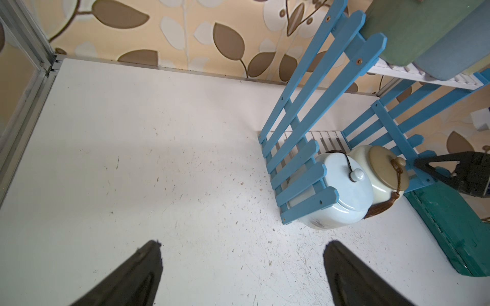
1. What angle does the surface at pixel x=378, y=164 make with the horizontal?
9°
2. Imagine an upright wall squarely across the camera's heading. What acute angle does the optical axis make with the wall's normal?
55°
